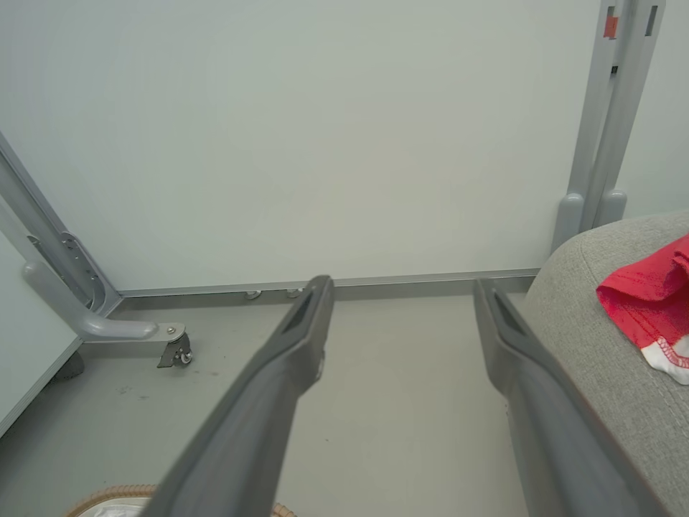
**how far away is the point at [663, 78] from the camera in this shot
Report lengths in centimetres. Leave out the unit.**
42.4

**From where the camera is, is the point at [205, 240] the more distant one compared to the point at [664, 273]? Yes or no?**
Yes.

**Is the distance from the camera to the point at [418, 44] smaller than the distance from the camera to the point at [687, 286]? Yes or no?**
No.

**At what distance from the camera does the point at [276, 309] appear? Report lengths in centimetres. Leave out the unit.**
81.4

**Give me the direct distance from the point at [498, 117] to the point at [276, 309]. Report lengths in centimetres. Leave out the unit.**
59.2

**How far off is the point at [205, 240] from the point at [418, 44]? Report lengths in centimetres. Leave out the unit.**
51.8

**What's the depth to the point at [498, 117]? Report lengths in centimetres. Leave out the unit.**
49.7

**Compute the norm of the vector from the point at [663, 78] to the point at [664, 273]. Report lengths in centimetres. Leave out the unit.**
40.3

